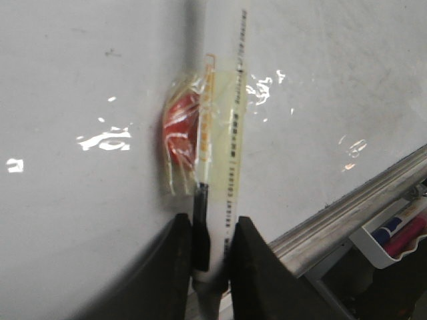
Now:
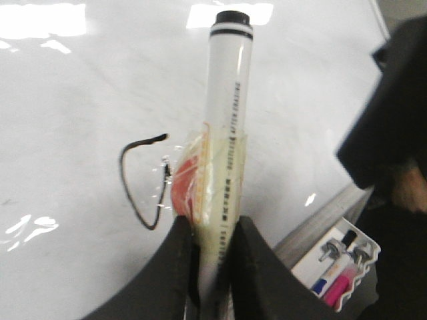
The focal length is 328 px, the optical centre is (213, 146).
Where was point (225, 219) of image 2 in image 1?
moved
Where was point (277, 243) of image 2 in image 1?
[388, 165]
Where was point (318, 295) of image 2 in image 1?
[390, 232]
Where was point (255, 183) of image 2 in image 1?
[377, 90]
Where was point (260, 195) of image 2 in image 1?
[380, 107]
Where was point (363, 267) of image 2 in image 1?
out of view
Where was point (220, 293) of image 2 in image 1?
moved
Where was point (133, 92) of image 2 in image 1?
out of view
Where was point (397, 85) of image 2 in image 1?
moved
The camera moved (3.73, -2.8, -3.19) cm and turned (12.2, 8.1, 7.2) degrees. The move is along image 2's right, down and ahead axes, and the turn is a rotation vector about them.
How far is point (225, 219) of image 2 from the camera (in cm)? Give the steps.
Match in image 1: it moved, so can't triangulate
Depth by eye ~ 10.9 cm
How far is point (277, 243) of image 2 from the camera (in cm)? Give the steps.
Match in image 1: (388, 165)
Lens distortion: small
With the camera's turn undone = (388, 165) rotated by (-12.2, -8.1, -7.2) degrees = (341, 215)
Disparity in x = 341 - 277 = 64 px
Pixels from centre = 341 - 213 = 128 px
Depth = (focal length * move right - pixels from centre * move ahead) / disparity = (328 * 3.73 - 128 * (-3.19)) / 64 = (1223.44 - (-408.32)) / 64 = 1631.76 / 64 = 25.5 cm
